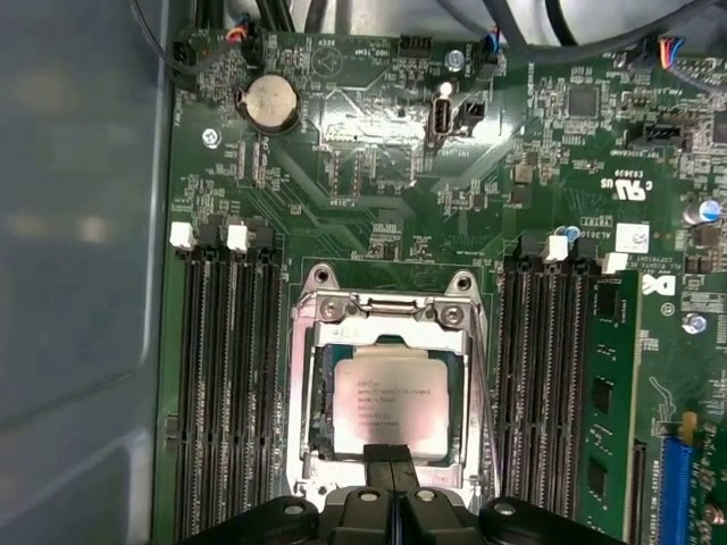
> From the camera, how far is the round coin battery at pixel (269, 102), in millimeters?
Maybe 172 mm.
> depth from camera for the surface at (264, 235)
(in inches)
The surface at (264, 235) sits about 6.3 in away.
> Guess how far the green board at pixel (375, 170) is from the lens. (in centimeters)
I'd estimate 17.8 cm.
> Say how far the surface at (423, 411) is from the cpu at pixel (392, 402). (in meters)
Approximately 0.012 m.
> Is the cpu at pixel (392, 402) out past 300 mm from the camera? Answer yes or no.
no
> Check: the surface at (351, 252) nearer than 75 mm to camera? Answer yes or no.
no
